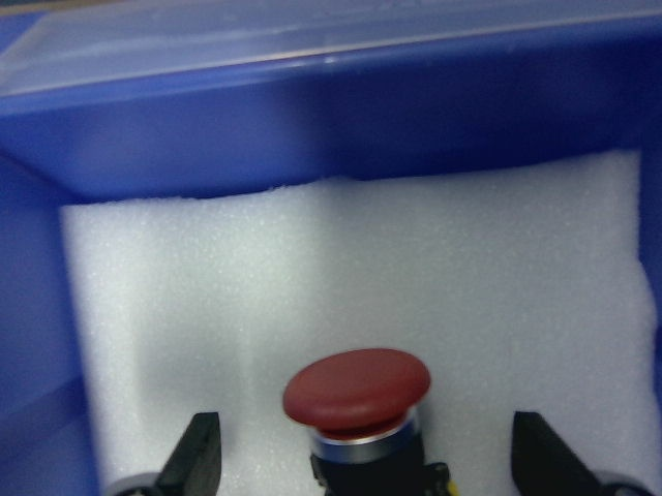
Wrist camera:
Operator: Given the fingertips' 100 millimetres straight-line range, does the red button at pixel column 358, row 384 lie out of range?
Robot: no
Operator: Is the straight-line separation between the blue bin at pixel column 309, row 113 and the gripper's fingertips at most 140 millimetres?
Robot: yes
